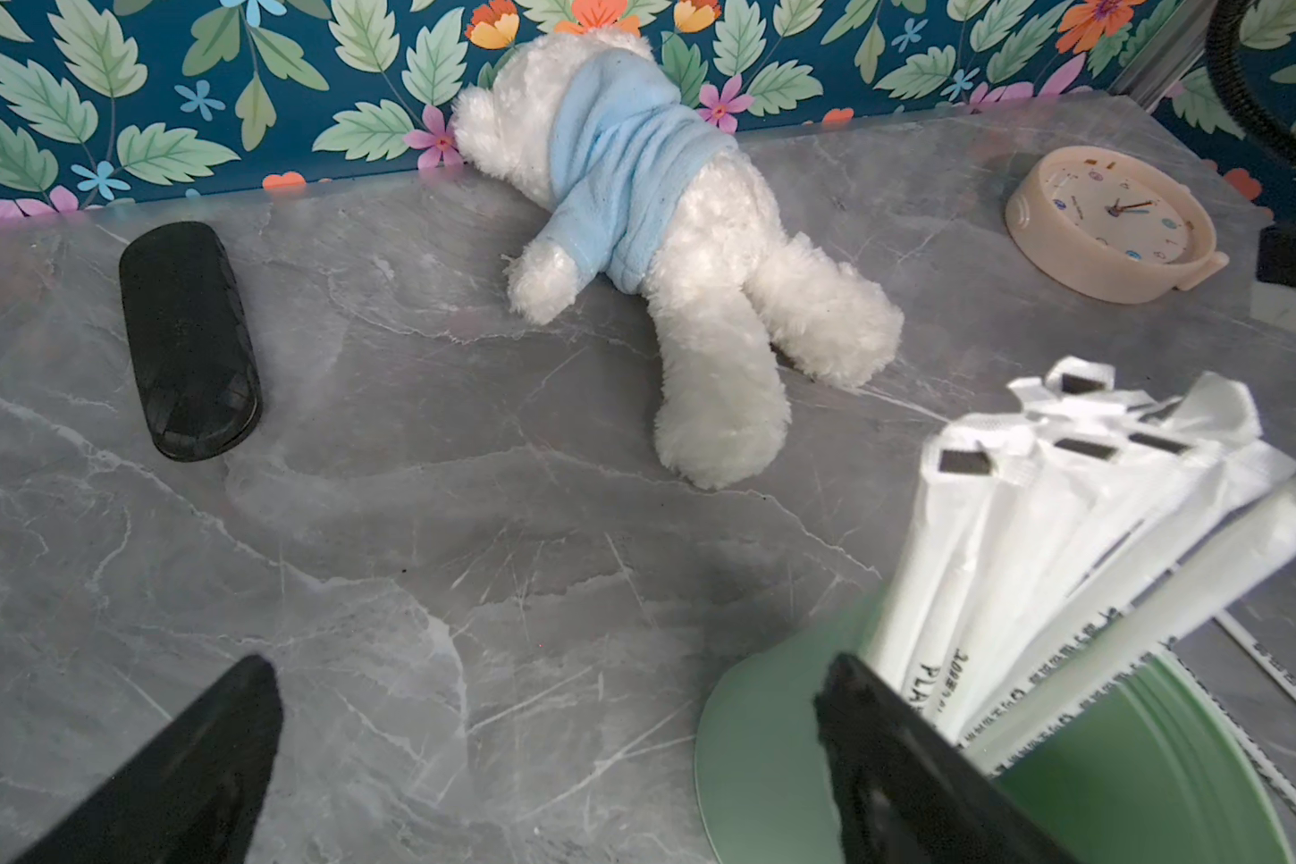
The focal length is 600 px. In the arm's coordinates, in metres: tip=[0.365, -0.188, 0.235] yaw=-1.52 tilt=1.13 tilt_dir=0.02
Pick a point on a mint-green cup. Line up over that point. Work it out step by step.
Mint-green cup: at (1139, 785)
Where the gripper would land: (525, 786)
Gap right in the image ~ 0.160 m
Gap up in the image ~ -0.007 m
Image right, in the arm's axes = (cos(yaw), sin(yaw)) = (cos(-1.52), sin(-1.52)) = (0.051, -0.999)
Image up, in the arm's axes = (-sin(yaw), cos(yaw)) = (0.999, 0.051)
Move = gap right * image right + gap up * image up = 0.160 * (0.051, -0.999) + (-0.007) * (0.999, 0.051) = (0.001, -0.160) m
New position = tip + move = (0.365, -0.188) + (0.001, -0.160) = (0.366, -0.348) m
Length of the move = sqrt(0.001**2 + (-0.160)**2) = 0.160 m
Already lined up (within 0.02 m)? 0.160 >= 0.02, so no
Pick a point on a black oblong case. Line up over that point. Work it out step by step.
Black oblong case: at (191, 350)
Where the gripper would land: (525, 786)
Gap right in the image ~ -0.198 m
Gap up in the image ~ 0.188 m
Image right, in the arm's axes = (cos(yaw), sin(yaw)) = (cos(-1.52), sin(-1.52)) = (0.051, -0.999)
Image up, in the arm's axes = (-sin(yaw), cos(yaw)) = (0.999, 0.051)
Move = gap right * image right + gap up * image up = -0.198 * (0.051, -0.999) + 0.188 * (0.999, 0.051) = (0.178, 0.207) m
New position = tip + move = (0.365, -0.188) + (0.178, 0.207) = (0.543, 0.019) m
Length of the move = sqrt(0.178**2 + 0.207**2) = 0.273 m
Already lined up (within 0.02 m)? 0.273 >= 0.02, so no
